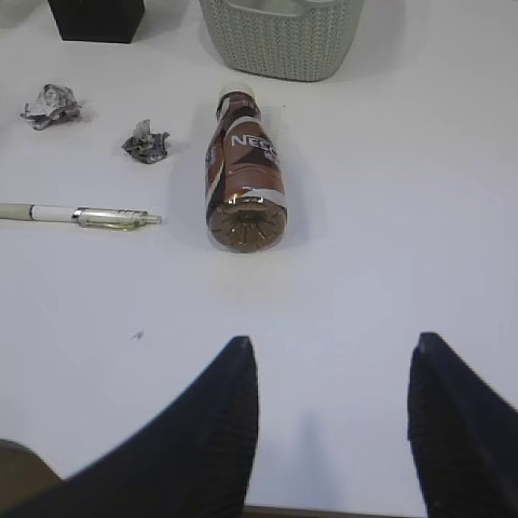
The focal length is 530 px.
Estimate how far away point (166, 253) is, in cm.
40.0
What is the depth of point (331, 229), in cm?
42.3
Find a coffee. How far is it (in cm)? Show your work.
Pixel: (243, 173)
Endpoints: (206, 172), (281, 170)
Size in pixels = √((281 − 206)² + (172 − 170)²) = 75 px
Real size ≈ 5.5 cm
Distance = focal length × real size ÷ size in pixels = 530 × 5.5 ÷ 75 = 38.9 cm
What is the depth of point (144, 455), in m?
0.07
